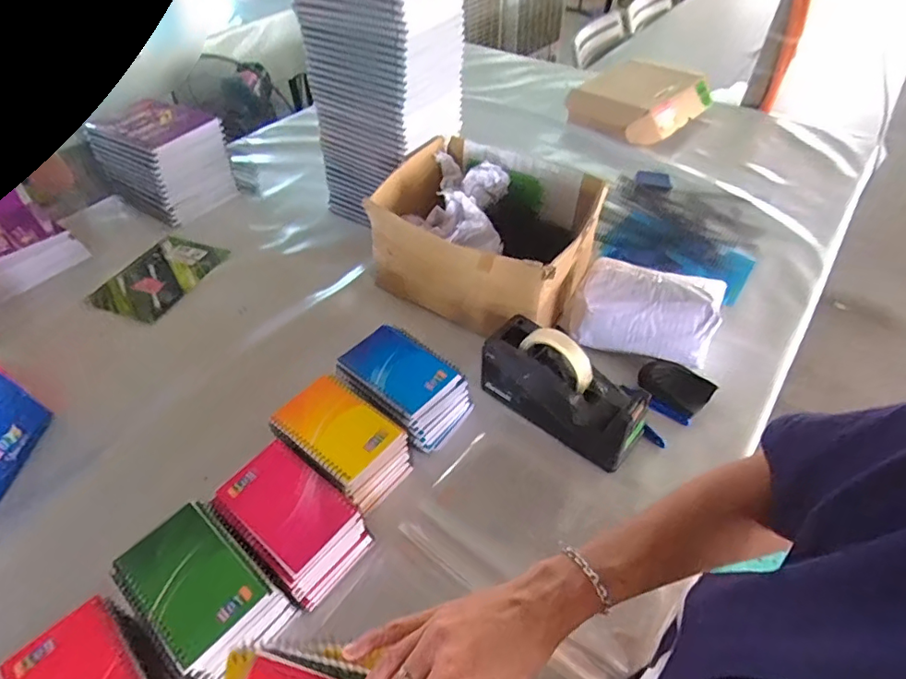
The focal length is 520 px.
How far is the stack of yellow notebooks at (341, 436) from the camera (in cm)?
61.5
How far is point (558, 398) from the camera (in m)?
0.611
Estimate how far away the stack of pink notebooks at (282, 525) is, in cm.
55.5
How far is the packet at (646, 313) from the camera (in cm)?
73.7
